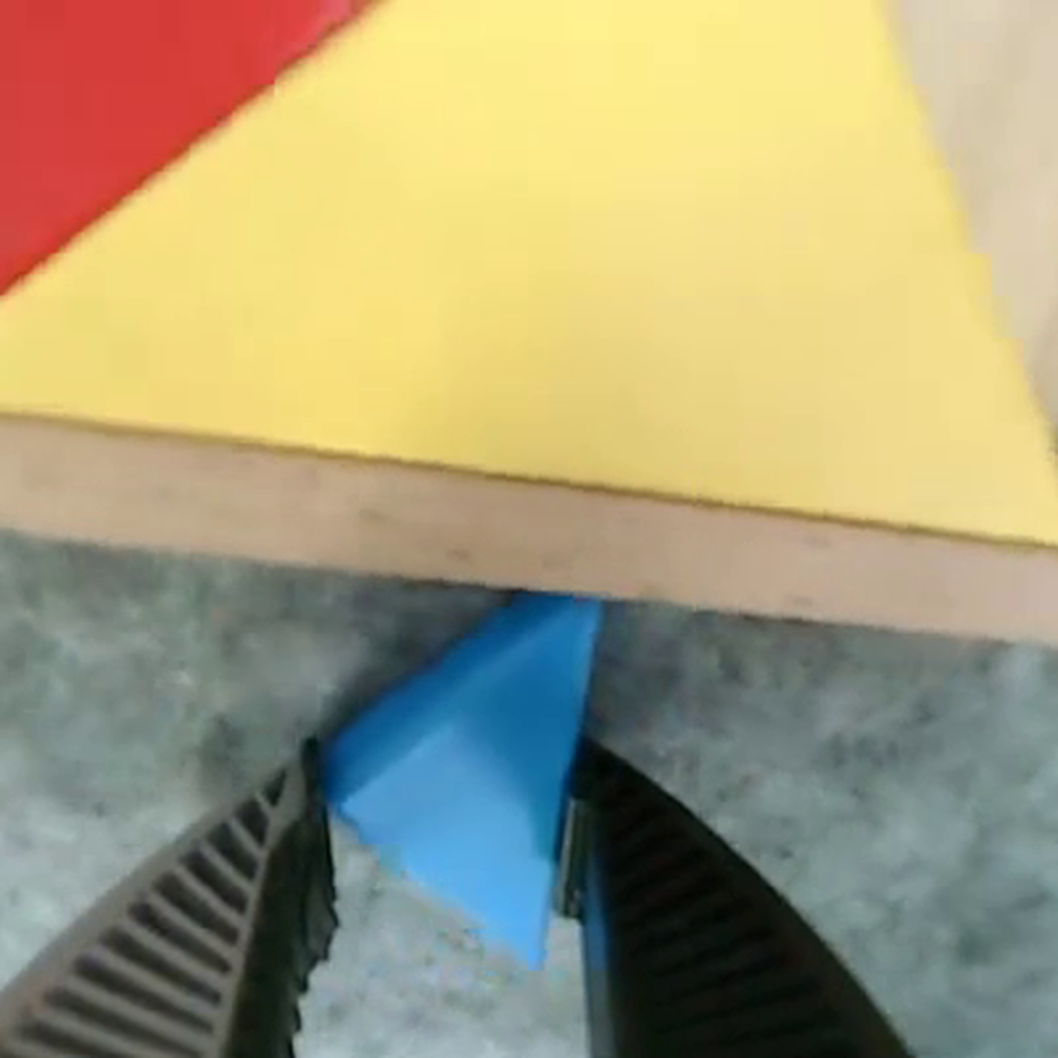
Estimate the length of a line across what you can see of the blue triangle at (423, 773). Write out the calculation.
Real span: about 2.5 cm
Opposite edges: (321, 766), (574, 784)
Span in pixels = sqrt((574 - 321)^2 + (784 - 766)^2) = 254 px
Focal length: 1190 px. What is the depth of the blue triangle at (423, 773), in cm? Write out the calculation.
Depth = focal length * real span / span in pixels = 1190 * 2.5 / 254 = 11.7 cm
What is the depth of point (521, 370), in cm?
9.1
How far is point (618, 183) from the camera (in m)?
0.083
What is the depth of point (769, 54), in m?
0.080
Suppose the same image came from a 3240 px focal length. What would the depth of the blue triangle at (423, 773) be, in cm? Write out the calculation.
Depth = focal length * real span / span in pixels = 3240 * 2.5 / 254 = 31.9 cm
